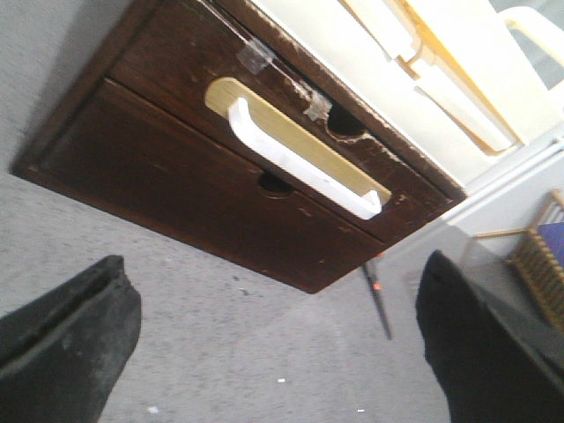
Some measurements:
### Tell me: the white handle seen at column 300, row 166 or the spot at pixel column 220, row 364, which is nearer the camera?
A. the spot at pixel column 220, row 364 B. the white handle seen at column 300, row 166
B

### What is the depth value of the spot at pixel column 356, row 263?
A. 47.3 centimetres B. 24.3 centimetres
A

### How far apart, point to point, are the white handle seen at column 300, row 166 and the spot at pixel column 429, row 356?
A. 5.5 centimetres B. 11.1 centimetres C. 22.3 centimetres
C

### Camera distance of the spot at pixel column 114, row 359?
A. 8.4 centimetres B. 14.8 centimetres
A

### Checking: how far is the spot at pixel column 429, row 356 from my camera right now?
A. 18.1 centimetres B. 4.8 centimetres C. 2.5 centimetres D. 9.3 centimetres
D

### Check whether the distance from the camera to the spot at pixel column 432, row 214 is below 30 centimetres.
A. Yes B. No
B

